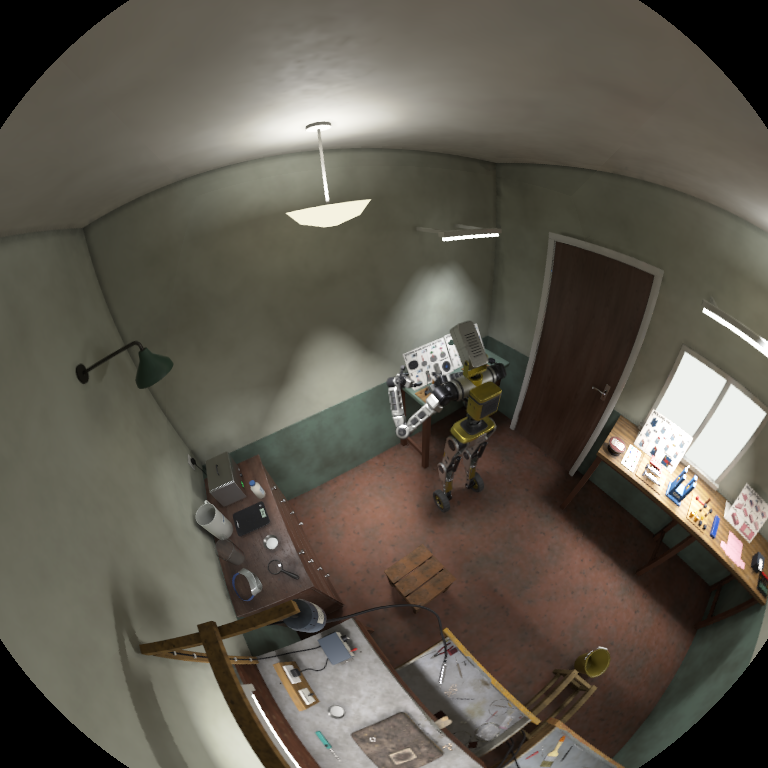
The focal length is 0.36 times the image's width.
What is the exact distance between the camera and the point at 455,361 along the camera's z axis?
2344mm

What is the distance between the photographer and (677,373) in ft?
3.776

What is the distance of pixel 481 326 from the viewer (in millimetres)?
2652

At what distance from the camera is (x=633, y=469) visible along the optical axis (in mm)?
1282

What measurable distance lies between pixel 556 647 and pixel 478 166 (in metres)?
3.725

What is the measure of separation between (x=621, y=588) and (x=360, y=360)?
9.671ft

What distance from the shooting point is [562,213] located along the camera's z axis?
150.2cm

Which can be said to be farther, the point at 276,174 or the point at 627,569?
the point at 627,569

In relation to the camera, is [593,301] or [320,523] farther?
[320,523]

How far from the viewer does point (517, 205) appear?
1.793 metres

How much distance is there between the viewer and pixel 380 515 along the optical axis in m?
2.212

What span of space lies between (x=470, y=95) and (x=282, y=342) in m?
1.578

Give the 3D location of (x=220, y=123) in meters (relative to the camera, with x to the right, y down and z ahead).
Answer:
(-0.470, -0.750, 0.443)

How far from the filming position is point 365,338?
6.465 ft

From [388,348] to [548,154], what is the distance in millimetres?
1819

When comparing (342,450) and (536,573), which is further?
(342,450)

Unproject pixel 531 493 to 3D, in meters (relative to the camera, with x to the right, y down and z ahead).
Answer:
(1.361, 1.010, 2.179)

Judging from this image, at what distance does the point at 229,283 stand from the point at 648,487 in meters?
2.872

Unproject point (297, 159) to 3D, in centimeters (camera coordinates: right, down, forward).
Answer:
(-46.5, -120.7, 110.1)

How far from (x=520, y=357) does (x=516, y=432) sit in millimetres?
847

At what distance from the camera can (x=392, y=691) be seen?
1.985ft
